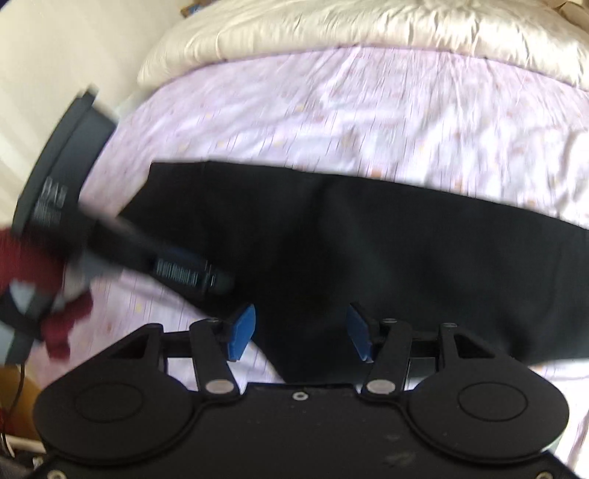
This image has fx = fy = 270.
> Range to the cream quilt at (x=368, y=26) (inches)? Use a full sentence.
Looking through the camera, the cream quilt at (x=368, y=26) is about 14.5 in away.
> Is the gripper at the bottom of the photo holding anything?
No, its fingers are apart and it does not appear to be holding anything.
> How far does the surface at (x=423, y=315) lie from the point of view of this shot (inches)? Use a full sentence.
From the viewpoint of this photo, the surface at (x=423, y=315) is 6.8 in away.
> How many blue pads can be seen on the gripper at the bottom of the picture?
Two
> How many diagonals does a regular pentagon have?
A regular pentagon has five diagonals.
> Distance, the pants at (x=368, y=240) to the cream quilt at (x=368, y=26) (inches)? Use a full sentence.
The Euclidean distance from the pants at (x=368, y=240) to the cream quilt at (x=368, y=26) measures 16.4 in.
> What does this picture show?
A black gripper is over a piece of dark fabric spread on a pale patterned sheet, with another black device blurred at the left and a cream quilted cover at the back.
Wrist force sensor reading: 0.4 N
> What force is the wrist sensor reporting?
0.4 N
